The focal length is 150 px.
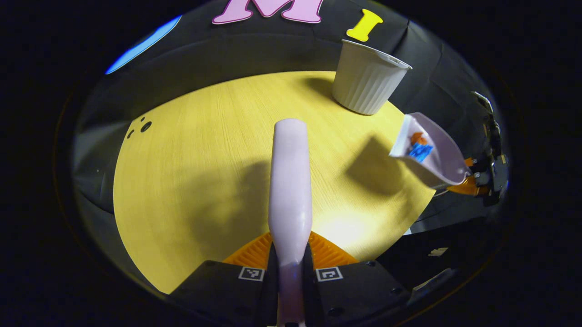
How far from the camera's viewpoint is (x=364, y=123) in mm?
340

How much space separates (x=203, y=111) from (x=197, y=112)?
0.068 feet

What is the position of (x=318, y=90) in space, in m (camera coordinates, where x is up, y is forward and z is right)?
(0.284, 0.411, 0.091)

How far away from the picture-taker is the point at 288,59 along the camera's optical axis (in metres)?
0.406

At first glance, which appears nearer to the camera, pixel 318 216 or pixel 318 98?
pixel 318 216

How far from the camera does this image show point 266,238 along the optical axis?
0.379 feet

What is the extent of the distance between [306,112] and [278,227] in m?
0.319

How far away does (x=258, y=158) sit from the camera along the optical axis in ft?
0.859

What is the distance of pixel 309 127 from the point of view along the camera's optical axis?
1.019 feet

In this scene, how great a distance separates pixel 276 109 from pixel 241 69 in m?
0.276

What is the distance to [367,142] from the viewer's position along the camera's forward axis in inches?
12.06

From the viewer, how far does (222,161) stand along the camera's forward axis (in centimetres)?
25.1

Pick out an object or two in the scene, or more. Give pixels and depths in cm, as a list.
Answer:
- broom (290, 181): 11.1 cm
- table (190, 150): 25.6 cm

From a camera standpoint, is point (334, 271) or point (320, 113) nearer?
point (334, 271)

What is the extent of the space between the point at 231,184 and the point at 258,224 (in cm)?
8.8

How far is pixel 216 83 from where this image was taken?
0.405 m

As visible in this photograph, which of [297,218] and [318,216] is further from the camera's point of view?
[318,216]

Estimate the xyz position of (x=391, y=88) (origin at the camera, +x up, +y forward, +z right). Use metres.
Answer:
(0.226, 0.251, 0.258)
